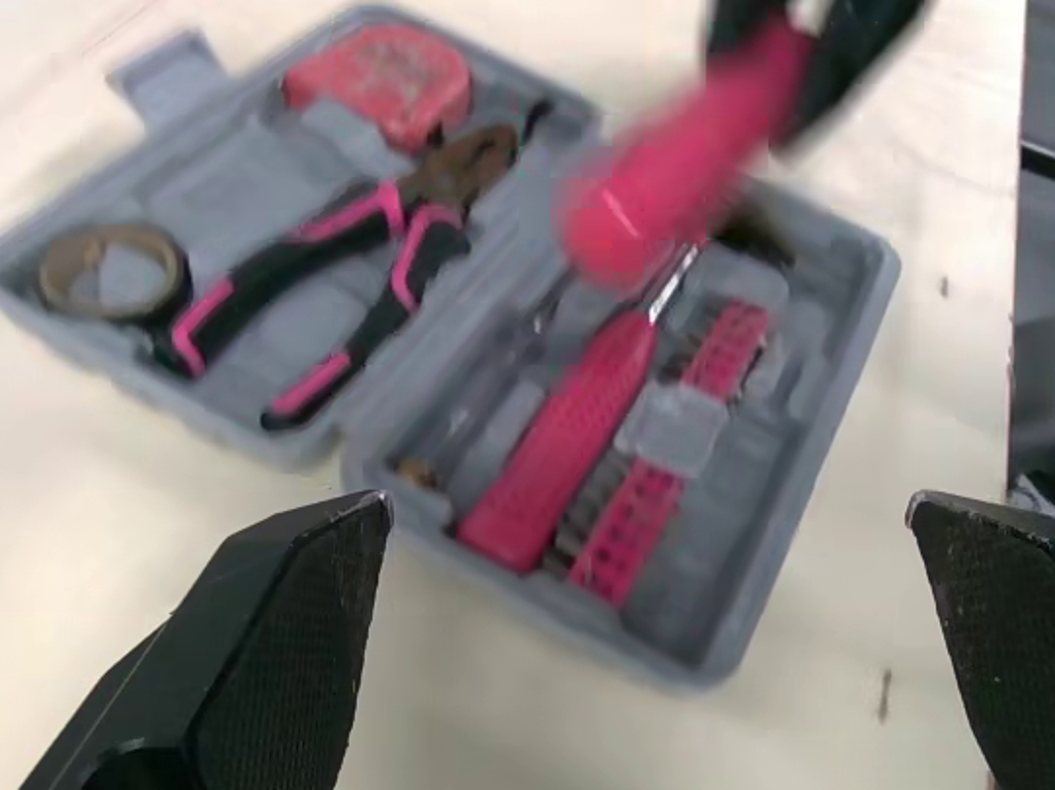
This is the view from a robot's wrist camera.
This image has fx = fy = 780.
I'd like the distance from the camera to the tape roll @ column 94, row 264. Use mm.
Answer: 234 millimetres
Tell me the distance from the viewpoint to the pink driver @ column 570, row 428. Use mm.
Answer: 221 millimetres
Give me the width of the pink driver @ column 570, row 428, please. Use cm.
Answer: 2.1 centimetres
